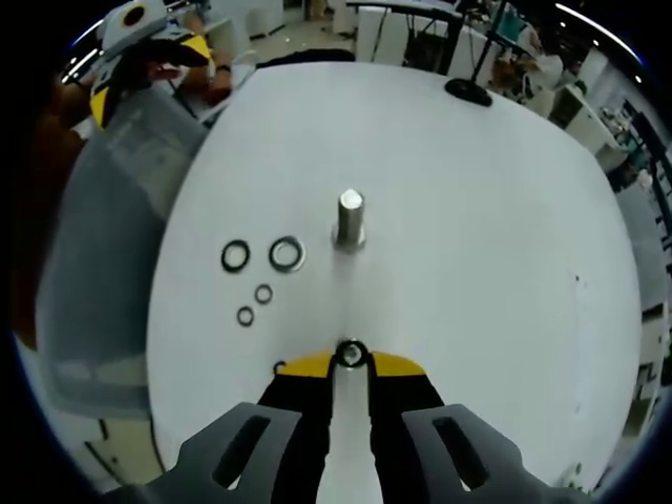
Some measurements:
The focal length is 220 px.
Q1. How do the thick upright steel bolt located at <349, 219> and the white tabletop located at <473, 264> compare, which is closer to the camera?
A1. The thick upright steel bolt sits closer.

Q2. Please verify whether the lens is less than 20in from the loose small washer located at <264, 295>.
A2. Yes.

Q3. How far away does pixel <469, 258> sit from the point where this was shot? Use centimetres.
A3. Somewhere near 20.6cm.

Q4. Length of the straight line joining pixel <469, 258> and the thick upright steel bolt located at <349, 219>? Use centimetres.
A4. My estimate is 13.8cm.

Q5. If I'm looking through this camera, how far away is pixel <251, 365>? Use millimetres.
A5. Somewhere near 171mm.

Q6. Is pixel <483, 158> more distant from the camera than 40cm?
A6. No.

